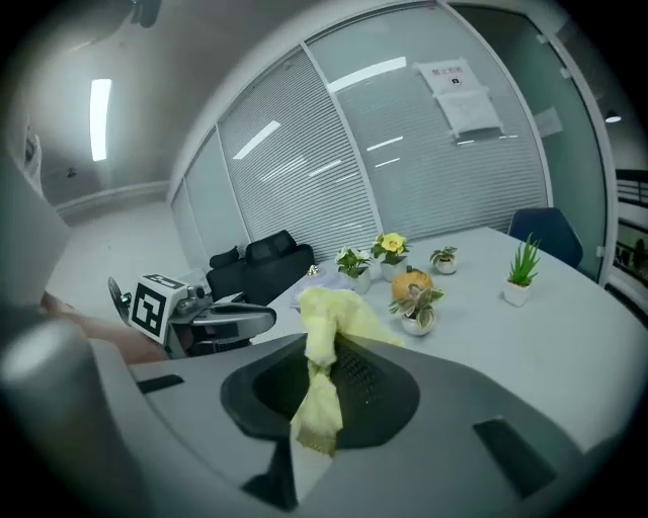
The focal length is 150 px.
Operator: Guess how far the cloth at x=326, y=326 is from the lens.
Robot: 9.6 cm
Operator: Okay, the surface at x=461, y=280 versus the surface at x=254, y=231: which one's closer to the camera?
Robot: the surface at x=461, y=280
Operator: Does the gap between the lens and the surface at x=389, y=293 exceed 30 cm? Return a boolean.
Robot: true
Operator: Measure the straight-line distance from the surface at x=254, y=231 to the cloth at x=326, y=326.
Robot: 139.1 cm
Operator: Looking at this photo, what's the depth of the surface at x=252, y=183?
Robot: 114.9 cm
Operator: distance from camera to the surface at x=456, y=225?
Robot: 65.2 cm
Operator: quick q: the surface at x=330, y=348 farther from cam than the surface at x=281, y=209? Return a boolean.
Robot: false
